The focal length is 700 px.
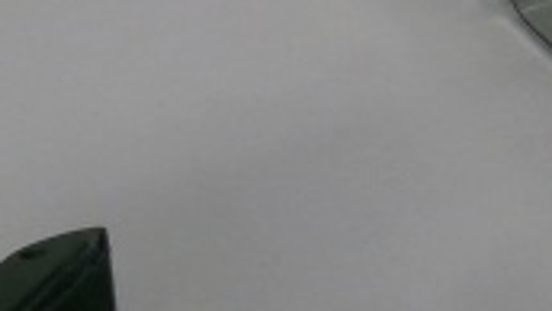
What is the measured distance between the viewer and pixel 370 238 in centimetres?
16.1

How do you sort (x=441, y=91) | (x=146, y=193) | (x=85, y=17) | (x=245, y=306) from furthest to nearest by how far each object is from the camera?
(x=85, y=17) > (x=441, y=91) > (x=146, y=193) > (x=245, y=306)

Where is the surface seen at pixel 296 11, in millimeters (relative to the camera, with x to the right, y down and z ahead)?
(7, -44, 218)

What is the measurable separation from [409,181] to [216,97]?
0.058 metres

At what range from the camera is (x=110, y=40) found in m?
0.209

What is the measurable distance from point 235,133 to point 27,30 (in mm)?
74

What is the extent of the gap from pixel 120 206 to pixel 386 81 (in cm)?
8.1

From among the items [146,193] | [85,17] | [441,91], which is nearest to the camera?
[146,193]

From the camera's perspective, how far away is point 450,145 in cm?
18.0

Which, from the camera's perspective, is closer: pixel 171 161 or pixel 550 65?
pixel 171 161

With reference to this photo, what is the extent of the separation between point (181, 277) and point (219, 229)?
15mm

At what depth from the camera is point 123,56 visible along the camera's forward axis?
20.4 cm

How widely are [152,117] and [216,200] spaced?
0.109 ft

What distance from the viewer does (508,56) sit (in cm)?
20.4

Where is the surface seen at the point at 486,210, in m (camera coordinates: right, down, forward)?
(0.052, 0.013, 0.166)

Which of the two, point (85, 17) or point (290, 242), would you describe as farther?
point (85, 17)

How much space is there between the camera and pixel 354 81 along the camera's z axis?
0.645ft

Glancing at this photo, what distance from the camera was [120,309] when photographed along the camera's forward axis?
150 millimetres

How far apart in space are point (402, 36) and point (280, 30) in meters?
0.037

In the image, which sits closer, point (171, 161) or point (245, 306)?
point (245, 306)

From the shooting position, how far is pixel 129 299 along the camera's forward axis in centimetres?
15.2

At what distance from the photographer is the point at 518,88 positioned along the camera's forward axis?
7.67 inches

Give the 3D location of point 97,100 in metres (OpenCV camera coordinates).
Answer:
(-0.047, -0.014, 0.192)
